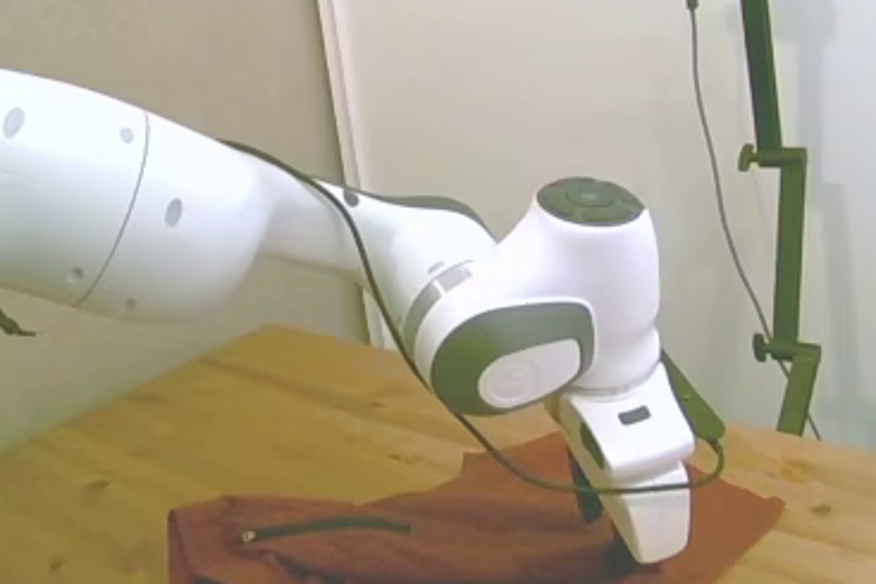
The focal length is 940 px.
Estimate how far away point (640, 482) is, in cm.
62.1
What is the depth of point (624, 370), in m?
0.626
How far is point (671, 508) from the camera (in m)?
0.623
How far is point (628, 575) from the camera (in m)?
0.736
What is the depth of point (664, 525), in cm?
62.7
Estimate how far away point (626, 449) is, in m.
0.613
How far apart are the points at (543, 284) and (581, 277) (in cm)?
2.5
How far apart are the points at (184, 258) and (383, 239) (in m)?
0.215
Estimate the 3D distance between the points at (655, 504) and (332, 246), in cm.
27.4
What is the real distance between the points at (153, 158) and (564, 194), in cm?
26.7
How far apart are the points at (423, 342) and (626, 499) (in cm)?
17.6
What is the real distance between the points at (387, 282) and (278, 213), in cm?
10.3
